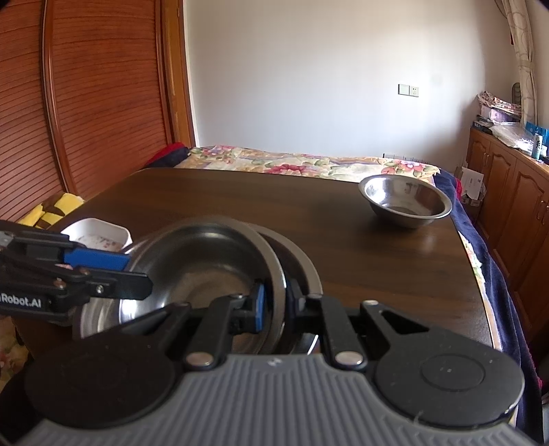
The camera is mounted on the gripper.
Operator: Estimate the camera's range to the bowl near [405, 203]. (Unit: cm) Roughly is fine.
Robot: 34 cm
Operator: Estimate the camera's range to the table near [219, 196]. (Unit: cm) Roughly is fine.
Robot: 41 cm
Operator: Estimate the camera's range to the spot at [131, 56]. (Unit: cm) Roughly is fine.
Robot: 89 cm
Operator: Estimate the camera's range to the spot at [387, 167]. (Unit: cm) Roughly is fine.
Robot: 119 cm
